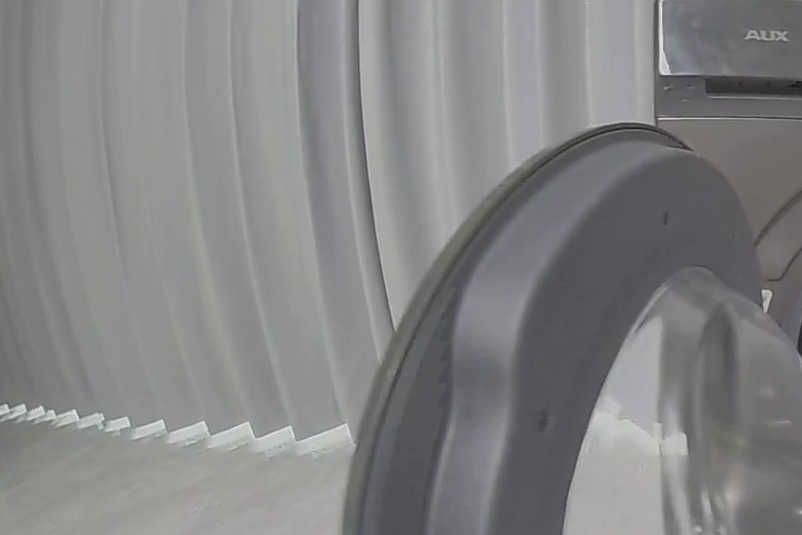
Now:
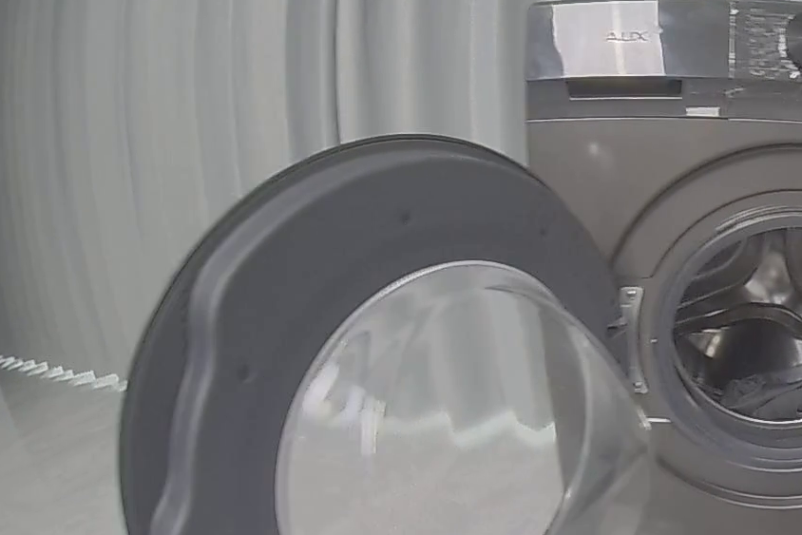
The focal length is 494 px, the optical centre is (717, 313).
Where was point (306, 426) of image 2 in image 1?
[585, 466]
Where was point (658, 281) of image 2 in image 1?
[789, 282]
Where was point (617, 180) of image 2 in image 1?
[754, 181]
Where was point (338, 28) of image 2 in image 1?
[358, 26]
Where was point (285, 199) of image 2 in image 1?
[563, 190]
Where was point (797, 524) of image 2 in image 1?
out of view
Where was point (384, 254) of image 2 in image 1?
[650, 259]
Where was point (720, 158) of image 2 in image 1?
out of view
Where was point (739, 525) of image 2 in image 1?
out of view
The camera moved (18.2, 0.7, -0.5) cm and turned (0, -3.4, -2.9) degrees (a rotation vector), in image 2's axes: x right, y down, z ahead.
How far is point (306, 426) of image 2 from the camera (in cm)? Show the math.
Match in image 1: (585, 466)
Lens distortion: too large to triangulate
Depth by eye ≈ 22.2 cm
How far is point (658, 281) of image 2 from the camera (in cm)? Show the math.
Match in image 1: (789, 282)
Lens distortion: small
Without the rotation = (789, 282) rotated by (0, 3.4, 2.9) degrees = (821, 286)
Disparity in x = 821 - 658 = 163 px
Pixels from centre = 821 - 717 = 104 px
Depth = (focal length · move right - pixels from centre · move ahead) / disparity = (494 · 18.2 - 104 · (-0.5)) / 163 = (8990.8 - (-52)) / 163 = 9042.8 / 163 = 55.5 cm
